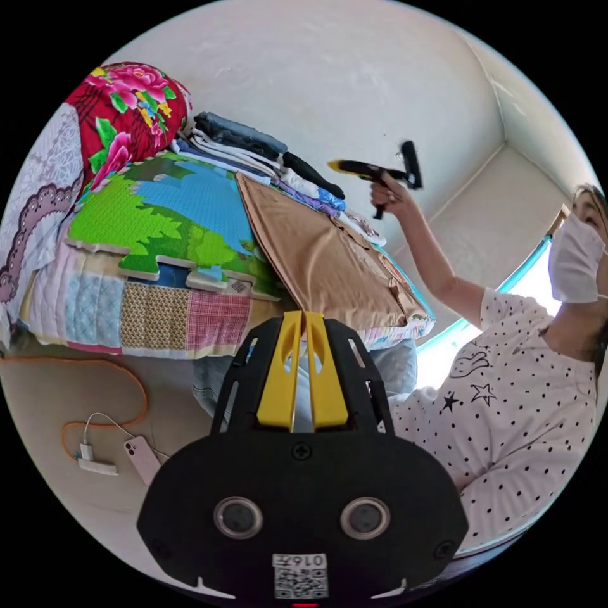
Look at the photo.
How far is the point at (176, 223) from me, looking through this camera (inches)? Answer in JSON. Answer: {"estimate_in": 8.1}
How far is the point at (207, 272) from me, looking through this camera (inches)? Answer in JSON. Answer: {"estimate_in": 7.7}
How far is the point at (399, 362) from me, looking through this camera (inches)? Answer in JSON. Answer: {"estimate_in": 27.0}
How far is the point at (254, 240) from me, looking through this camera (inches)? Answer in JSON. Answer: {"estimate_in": 12.0}
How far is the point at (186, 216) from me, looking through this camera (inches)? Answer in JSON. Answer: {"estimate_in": 8.9}
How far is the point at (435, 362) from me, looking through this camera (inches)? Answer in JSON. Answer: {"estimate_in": 72.1}
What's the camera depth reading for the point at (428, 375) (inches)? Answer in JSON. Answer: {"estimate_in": 73.4}
